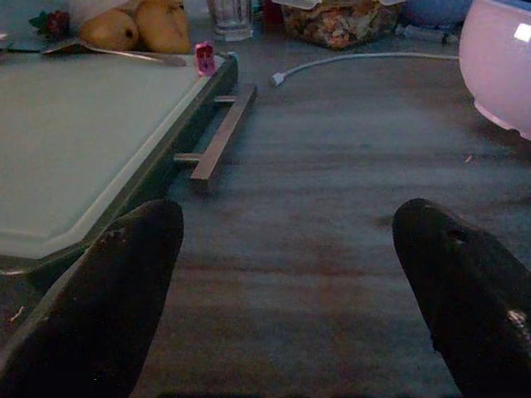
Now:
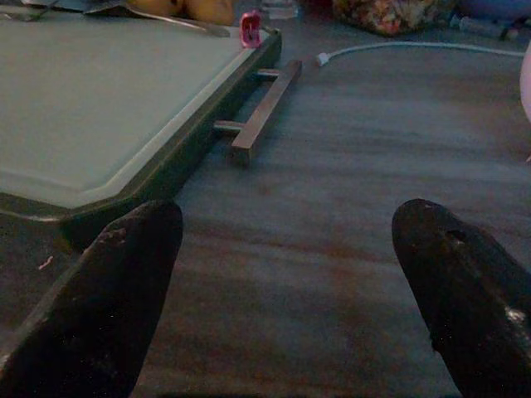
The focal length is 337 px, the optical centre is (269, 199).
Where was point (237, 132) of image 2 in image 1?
[196, 163]
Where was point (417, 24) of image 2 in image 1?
[365, 36]
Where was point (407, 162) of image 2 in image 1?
[360, 174]
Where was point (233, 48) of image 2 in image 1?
[190, 77]
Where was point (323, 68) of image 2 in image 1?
[278, 88]
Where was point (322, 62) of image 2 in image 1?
[277, 82]
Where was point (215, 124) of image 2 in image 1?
[174, 157]
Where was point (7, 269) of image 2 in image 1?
out of view
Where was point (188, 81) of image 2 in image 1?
[147, 116]
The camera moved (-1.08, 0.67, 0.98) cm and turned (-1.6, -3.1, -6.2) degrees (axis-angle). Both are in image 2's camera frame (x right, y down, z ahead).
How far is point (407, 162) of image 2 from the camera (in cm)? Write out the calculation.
Same point in image 1: (360, 174)
Lens distortion: small
Corrected for the turn = (360, 174) rotated by (1.6, 3.1, 6.2) degrees = (383, 175)
Parallax in x = 383 − 407 = -24 px
Pixels from centre = 383 − 269 = 114 px
Depth = (focal length × move right − pixels from centre × move ahead) / parallax = (337 × (-1.08) − 114 × 0.98) / (-24) = (-363.96 − 111.72) / (-24) = -475.68 / (-24) = 19.8 cm
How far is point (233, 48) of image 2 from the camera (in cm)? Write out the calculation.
Same point in image 1: (190, 77)
Lens distortion: small
Corrected for the turn = (190, 77) rotated by (1.6, 3.1, 6.2) degrees = (222, 61)
Parallax in y = 61 − 48 = 13 px
Pixels from centre = 61 − 199 = -138 px
Depth = (focal length × move down − pixels from centre × move ahead) / parallax = (337 × 0.67 − (-138) × 0.98) / 13 = (225.79 − (-135.24)) / 13 = 361.03 / 13 = 27.8 cm
